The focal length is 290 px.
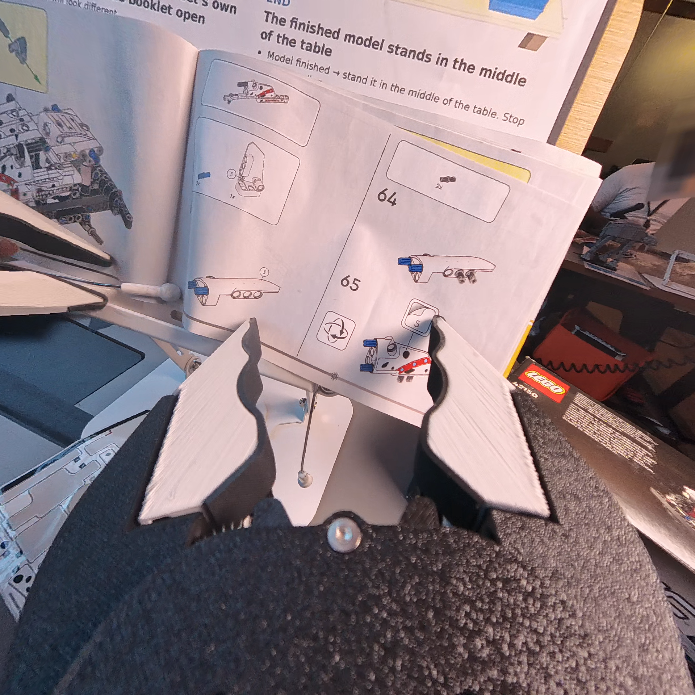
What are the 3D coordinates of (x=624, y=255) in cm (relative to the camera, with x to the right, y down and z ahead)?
(120.6, -40.5, 127.3)

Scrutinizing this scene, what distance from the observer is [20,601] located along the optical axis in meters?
0.183

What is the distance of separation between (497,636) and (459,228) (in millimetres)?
137

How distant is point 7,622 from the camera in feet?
0.577

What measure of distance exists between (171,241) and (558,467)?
0.632 feet

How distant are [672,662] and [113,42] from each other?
0.862 feet

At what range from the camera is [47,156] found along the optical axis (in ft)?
0.505

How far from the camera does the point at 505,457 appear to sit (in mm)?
70

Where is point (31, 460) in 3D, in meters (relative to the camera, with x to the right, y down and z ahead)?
(-0.263, 0.094, 0.243)

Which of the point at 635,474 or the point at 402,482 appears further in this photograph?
the point at 402,482

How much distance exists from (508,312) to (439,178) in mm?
70

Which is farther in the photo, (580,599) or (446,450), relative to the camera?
(446,450)

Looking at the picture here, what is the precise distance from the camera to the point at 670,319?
4.320 ft

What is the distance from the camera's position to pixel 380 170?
134 millimetres

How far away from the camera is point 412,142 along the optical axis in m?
0.130

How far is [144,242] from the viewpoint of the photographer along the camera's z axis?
0.509ft

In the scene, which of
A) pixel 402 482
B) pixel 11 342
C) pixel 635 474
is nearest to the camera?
pixel 635 474

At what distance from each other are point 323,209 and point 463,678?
0.151m

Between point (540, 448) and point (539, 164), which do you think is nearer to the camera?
point (540, 448)

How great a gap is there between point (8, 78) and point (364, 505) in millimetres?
360

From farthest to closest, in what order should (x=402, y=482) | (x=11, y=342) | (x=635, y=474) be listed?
(x=11, y=342) → (x=402, y=482) → (x=635, y=474)

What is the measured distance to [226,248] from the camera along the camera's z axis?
14.2 cm

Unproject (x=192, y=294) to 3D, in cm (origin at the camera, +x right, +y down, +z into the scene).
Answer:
(-7.7, -2.7, 14.5)
